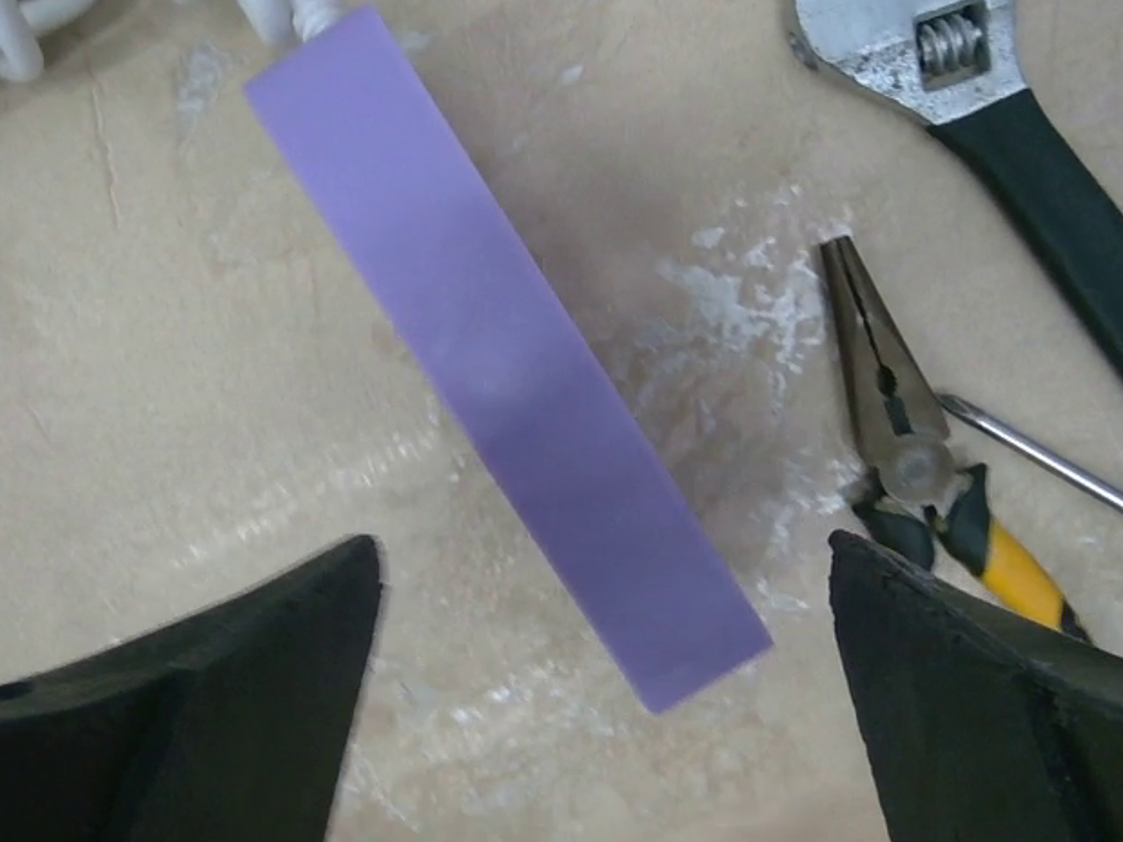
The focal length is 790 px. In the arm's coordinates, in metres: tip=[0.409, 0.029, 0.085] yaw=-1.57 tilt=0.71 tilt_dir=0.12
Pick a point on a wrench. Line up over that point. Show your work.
Wrench: at (913, 37)
Going straight down, the gripper lands at: (614, 535)
Offset right in the image ~ 0.065 m
Offset up in the image ~ 0.110 m
Image right, in the arm's axes = (cos(yaw), sin(yaw)) = (cos(-1.57), sin(-1.57)) = (0.001, -1.000)
Image up, in the arm's axes = (-sin(yaw), cos(yaw)) = (1.000, 0.001)
Move = offset right * image right + offset up * image up = 0.065 * (0.001, -1.000) + 0.110 * (1.000, 0.001) = (0.110, -0.065) m
New position = tip + move = (0.409, 0.029) + (0.110, -0.065) = (0.519, -0.036) m
Length of the move = sqrt(0.110**2 + (-0.065)**2) = 0.128 m
Lined up before the move (within 0.02 m)? 0.128 >= 0.02, so no
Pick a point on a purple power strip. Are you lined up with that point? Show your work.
Purple power strip: at (341, 102)
Going straight down, the gripper lands at: (614, 535)
Offset right in the image ~ -0.054 m
Offset up in the image ~ 0.088 m
Image right, in the arm's axes = (cos(yaw), sin(yaw)) = (cos(-1.57), sin(-1.57)) = (0.001, -1.000)
Image up, in the arm's axes = (-sin(yaw), cos(yaw)) = (1.000, 0.001)
Move = offset right * image right + offset up * image up = -0.054 * (0.001, -1.000) + 0.088 * (1.000, 0.001) = (0.088, 0.054) m
New position = tip + move = (0.409, 0.029) + (0.088, 0.054) = (0.497, 0.083) m
Length of the move = sqrt(0.088**2 + 0.054**2) = 0.103 m
Lined up (within 0.02 m)? 0.103 >= 0.02, so no
